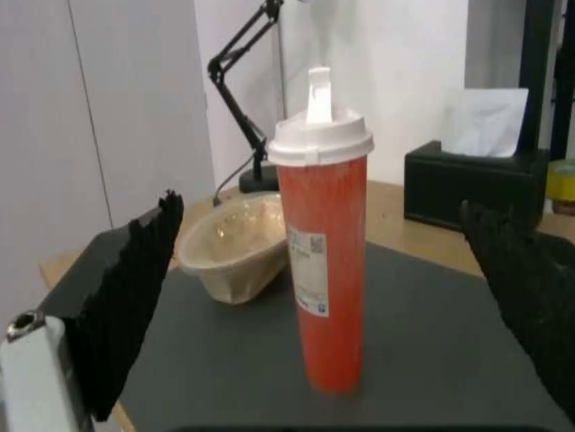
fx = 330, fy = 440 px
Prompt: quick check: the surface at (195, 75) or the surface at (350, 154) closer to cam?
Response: surface at (350, 154)

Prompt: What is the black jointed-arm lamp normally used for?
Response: It is normally used to shine adjustable light onto a work area.

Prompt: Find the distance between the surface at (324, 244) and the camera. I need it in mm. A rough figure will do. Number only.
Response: 265

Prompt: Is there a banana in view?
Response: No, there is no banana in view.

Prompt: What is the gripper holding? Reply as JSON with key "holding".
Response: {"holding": null}

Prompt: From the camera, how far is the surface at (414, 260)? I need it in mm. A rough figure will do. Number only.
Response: 504

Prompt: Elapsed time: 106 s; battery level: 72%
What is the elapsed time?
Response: 106 s

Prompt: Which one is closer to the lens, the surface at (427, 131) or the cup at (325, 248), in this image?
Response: cup at (325, 248)

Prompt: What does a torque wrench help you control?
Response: It helps you control how tightly a bolt or nut is turned.

